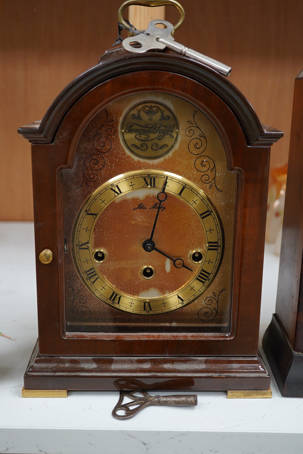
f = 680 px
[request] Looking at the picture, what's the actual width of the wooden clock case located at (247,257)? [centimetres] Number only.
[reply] 19.7
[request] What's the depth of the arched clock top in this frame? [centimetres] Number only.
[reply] 55.1
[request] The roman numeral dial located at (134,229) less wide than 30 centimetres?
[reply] Yes
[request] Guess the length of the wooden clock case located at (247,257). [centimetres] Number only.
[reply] 29.1
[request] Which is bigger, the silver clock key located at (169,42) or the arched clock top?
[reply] arched clock top
